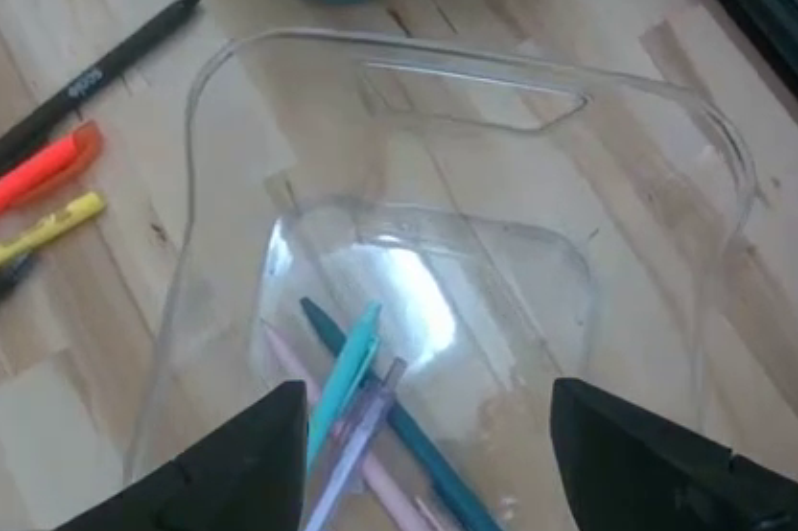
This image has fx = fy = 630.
> Robot: what's my move to the black pen at pixel 25,138 in my own frame, on all axes (centimeters)? Roughly is fine.
17 left / 2 up / 21 forward
> How far is it from the fingertips to the purple pen at pixel 378,390 (centimeters)? Roughly is fine. Number only.
15
> What is the projected distance from the fingertips to the teal pen at pixel 353,361 along the approach direction (centimeters)? Roughly is fine. Number only.
13
> Suppose you drive the end effector forward by 10 centimeters. Would you still come up short of the orange pen at pixel 58,163?
Yes
> Before grasping the orange pen at pixel 58,163, does the gripper need to go left?
Yes
> Would the tool's pointing direction hit within 4.1 centimeters of the teal pen at pixel 353,361?
No
> Up or down in my own frame, to aim at the orange pen at pixel 58,163?
up
